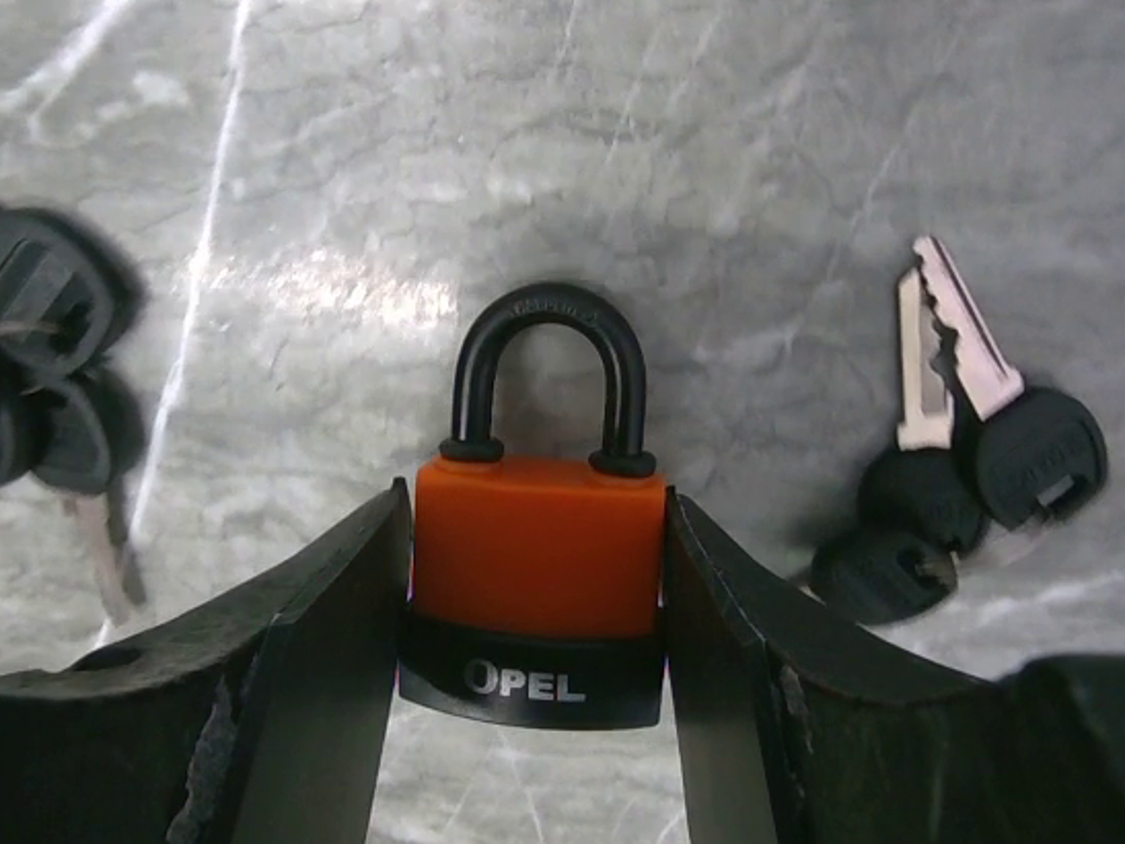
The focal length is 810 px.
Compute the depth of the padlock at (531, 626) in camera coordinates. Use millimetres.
The depth is 130 millimetres.

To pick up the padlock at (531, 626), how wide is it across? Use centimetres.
3.9 centimetres wide.

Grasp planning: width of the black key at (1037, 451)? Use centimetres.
That'd be about 2.2 centimetres.

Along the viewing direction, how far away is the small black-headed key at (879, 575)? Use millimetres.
Close to 142 millimetres.

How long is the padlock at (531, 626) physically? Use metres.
That's around 0.070 metres.

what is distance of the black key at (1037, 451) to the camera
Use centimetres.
13.0 centimetres or so.

